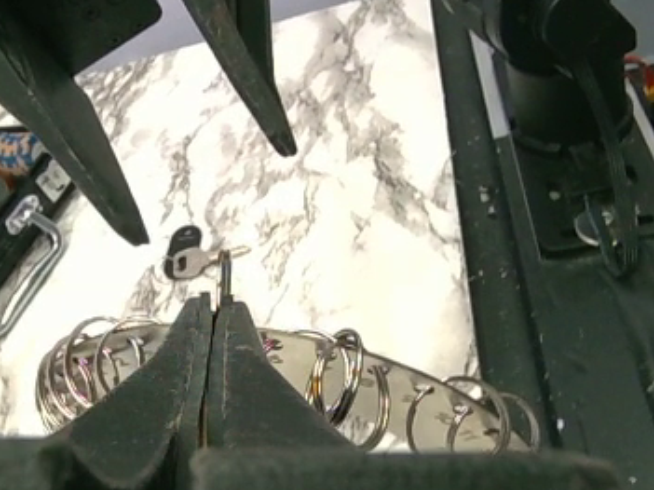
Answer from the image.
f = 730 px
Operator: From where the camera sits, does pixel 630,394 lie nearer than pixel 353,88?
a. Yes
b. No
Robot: a
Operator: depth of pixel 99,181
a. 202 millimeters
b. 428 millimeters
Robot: a
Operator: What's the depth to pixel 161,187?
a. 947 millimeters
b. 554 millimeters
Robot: b
